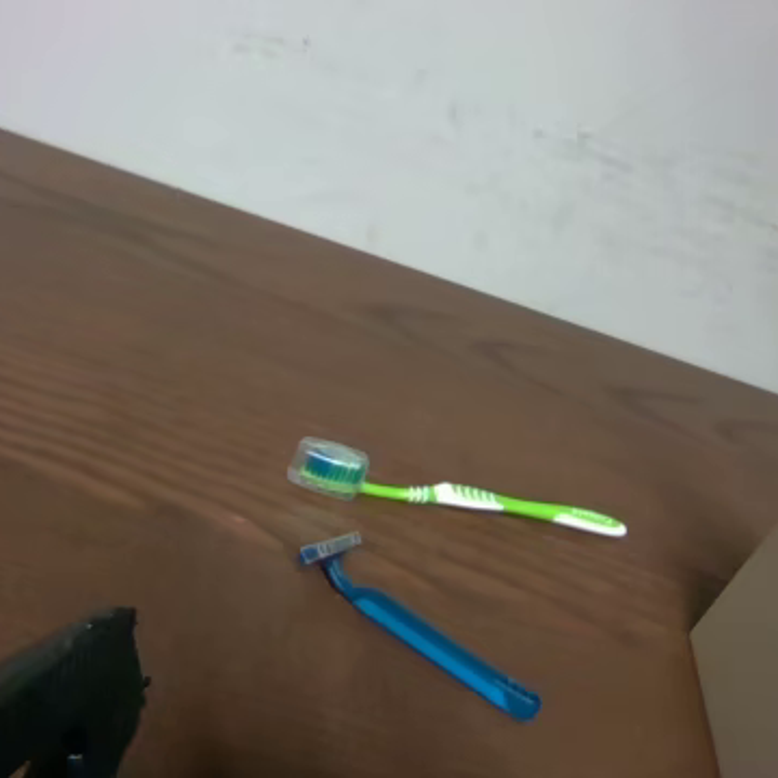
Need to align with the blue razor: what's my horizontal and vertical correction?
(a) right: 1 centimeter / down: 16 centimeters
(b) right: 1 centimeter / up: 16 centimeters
(a) right: 1 centimeter / down: 16 centimeters
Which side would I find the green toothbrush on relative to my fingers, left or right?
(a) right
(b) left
(b) left
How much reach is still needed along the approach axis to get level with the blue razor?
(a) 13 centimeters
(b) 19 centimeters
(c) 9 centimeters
(a) 13 centimeters
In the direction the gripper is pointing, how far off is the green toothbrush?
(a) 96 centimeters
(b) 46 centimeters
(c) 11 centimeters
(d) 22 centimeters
(d) 22 centimeters
